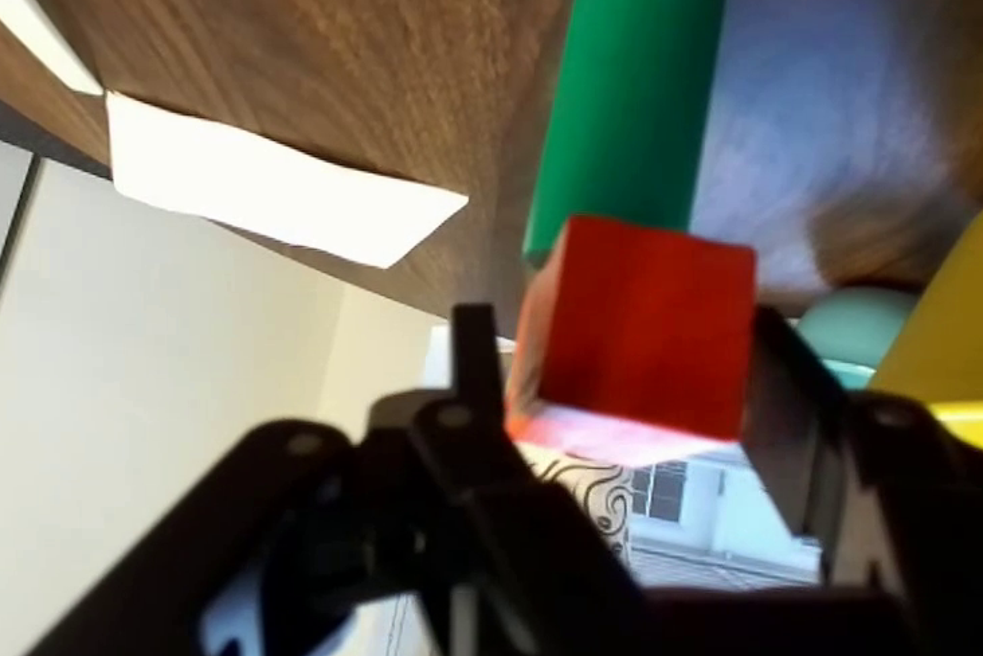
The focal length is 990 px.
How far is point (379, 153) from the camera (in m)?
0.32
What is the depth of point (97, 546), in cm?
150.3
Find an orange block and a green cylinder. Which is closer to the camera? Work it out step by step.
Orange block: at (637, 308), depth ≈ 14.6 cm
Green cylinder: at (619, 163), depth ≈ 17.0 cm
Depths: 14.6 < 17.0
Answer: orange block
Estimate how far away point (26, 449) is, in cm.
146.9
